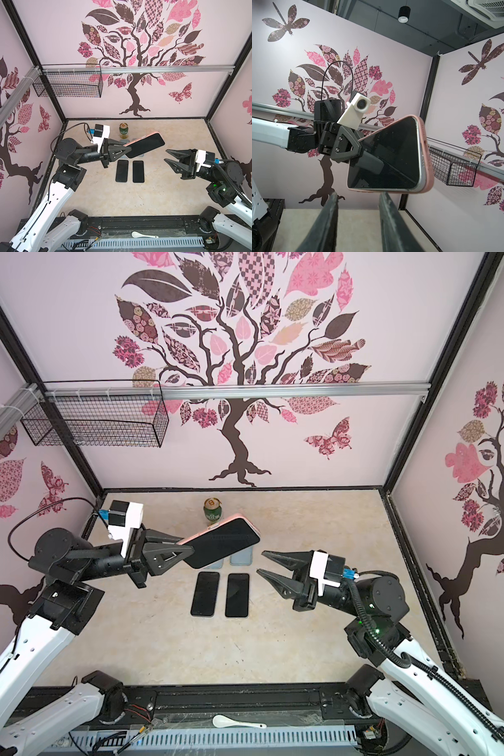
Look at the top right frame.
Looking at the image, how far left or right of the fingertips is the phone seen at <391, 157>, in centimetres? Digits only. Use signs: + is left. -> -4.1
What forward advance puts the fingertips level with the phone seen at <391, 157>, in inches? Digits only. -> 2.6
